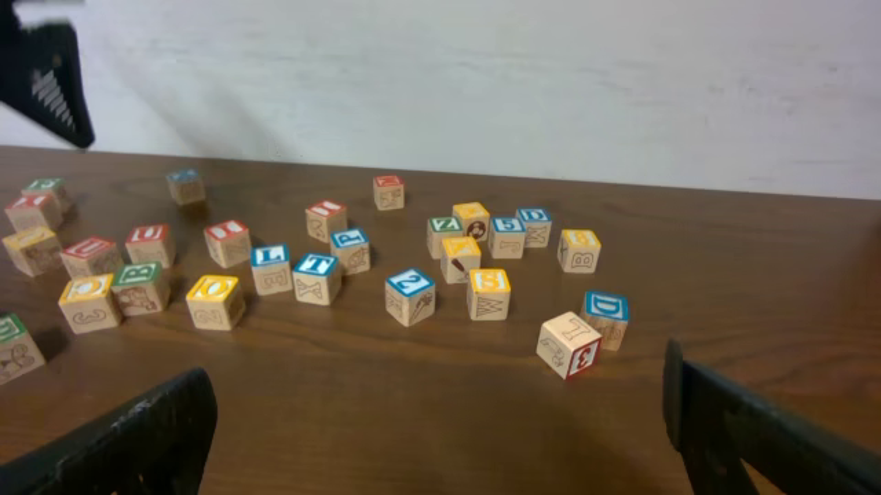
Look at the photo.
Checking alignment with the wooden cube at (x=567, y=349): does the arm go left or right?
right
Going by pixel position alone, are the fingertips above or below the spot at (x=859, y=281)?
below
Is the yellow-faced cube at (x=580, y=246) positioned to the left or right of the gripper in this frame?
right
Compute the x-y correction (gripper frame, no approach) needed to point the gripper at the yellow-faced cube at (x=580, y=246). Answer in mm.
right: 128; down: 98
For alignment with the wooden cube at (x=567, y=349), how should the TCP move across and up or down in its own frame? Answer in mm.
right: 87; down: 118
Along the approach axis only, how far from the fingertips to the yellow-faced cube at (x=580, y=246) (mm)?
298
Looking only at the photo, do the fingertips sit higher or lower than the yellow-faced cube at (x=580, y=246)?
lower
